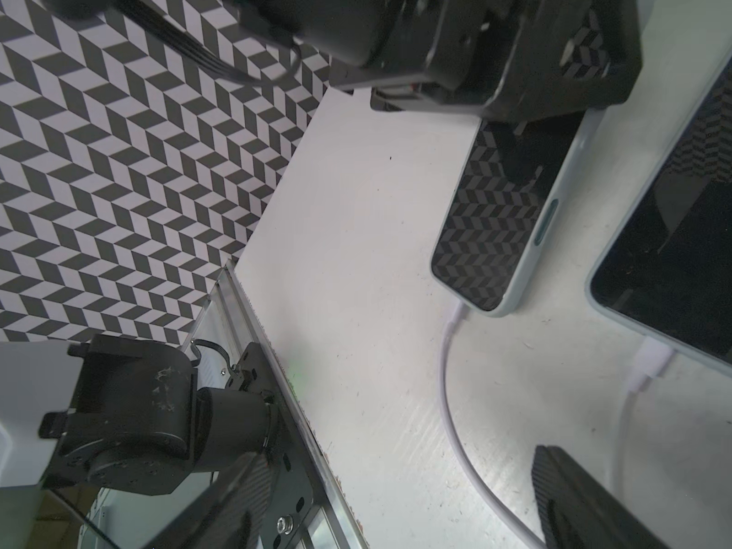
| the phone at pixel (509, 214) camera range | 18 cm |
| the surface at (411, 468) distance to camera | 19 cm |
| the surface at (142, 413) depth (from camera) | 19 cm |
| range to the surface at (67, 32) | 33 cm |
